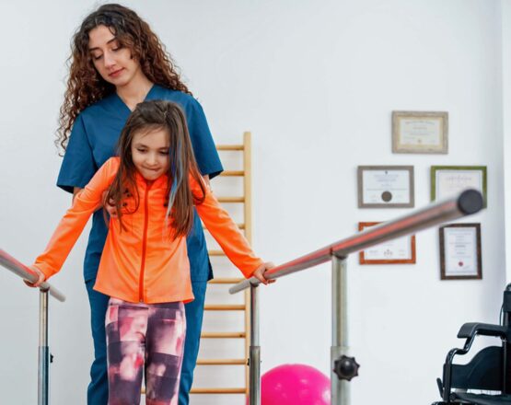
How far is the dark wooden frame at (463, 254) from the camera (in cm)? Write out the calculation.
Edge pixels: (460, 223), (460, 279)
Actual size ≈ 32.6 cm
Apparent size = 279 − 223 = 56 px
Focal length ≈ 770 px
Depth = focal length × actual size ÷ apparent size = 770 × 32.6 ÷ 56 = 448.2 cm
